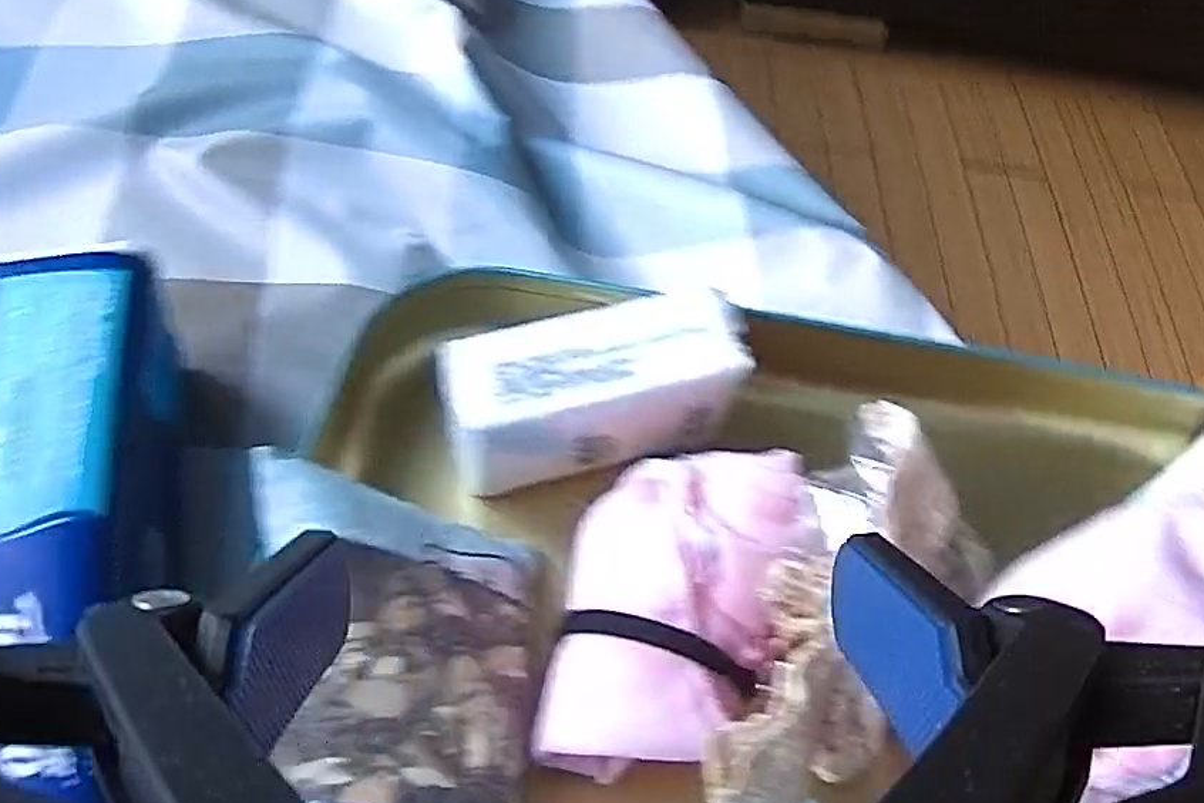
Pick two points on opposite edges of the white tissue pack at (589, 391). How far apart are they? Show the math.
True size ≈ 7.8 cm
Opposite edges: (446, 424), (750, 355)
Apparent size = √((750 - 446)² + (424 - 355)²) = 312 px
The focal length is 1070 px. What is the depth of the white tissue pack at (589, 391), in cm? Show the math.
Depth = focal length × true size / apparent size = 1070 × 7.8 / 312 = 26.8 cm
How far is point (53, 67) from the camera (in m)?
0.384
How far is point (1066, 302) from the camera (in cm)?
88.5
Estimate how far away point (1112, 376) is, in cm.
29.5
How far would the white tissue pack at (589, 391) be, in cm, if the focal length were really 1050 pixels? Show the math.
Depth = focal length × true size / apparent size = 1050 × 7.8 / 312 = 26.2 cm
